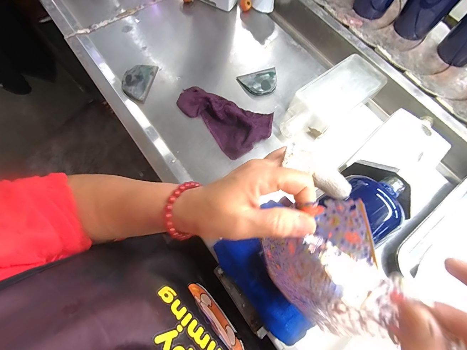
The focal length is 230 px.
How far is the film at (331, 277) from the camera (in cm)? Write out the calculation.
Endpoints: (325, 200), (389, 338)
Physical span ≈ 13.2 cm
Span in pixels = √((389 - 325)² + (338 - 200)²) = 152 px
Depth = focal length · physical span / span in pixels = 230 · 13.2 / 152 = 20.0 cm
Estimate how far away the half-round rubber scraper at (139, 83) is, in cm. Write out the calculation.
Endpoints: (152, 65), (137, 102)
Physical span ≈ 8.1 cm
Span in pixels = √((152 - 137)² + (102 - 65)²) = 40 px
Depth = focal length · physical span / span in pixels = 230 · 8.1 / 40 = 46.6 cm
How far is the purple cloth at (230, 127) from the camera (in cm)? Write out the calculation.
Endpoints: (176, 102), (271, 134)
Physical span ≈ 19.0 cm
Span in pixels = √((271 - 176)² + (134 - 102)²) = 100 px
Depth = focal length · physical span / span in pixels = 230 · 19.0 / 100 = 43.7 cm
